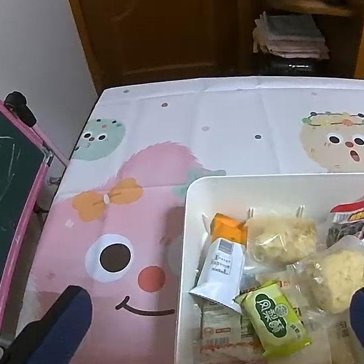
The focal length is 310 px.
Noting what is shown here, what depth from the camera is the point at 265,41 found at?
1193mm

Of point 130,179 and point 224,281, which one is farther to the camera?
point 130,179

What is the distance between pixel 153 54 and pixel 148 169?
4.464ft

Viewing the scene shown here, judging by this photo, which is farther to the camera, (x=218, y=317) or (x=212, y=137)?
(x=212, y=137)

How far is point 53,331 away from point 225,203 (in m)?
0.28

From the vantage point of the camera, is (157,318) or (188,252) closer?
(188,252)

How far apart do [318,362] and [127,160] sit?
39.7 cm

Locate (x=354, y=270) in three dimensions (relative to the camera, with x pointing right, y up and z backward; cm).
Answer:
(16.0, -8.1, -24.7)

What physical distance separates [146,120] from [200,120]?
4.00 inches

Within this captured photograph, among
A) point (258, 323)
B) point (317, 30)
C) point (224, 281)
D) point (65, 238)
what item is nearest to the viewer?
point (258, 323)

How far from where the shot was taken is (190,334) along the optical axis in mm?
247

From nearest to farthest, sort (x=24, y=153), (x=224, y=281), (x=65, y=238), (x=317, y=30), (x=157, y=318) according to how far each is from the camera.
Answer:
(x=224, y=281) → (x=157, y=318) → (x=65, y=238) → (x=24, y=153) → (x=317, y=30)

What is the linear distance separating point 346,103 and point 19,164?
72.3cm

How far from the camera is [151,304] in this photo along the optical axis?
32.9cm

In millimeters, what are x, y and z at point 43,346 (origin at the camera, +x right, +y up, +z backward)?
(-41, -46, -73)

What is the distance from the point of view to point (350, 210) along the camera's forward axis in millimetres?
282

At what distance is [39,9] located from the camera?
3.667 feet

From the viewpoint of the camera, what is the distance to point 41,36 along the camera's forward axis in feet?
3.85

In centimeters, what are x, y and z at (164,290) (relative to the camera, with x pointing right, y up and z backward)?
(-2.2, -12.4, -33.8)

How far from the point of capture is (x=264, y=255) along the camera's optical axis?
0.31m

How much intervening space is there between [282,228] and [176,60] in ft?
5.02

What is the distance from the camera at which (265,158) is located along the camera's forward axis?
17.88 inches

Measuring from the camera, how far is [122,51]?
1623 millimetres
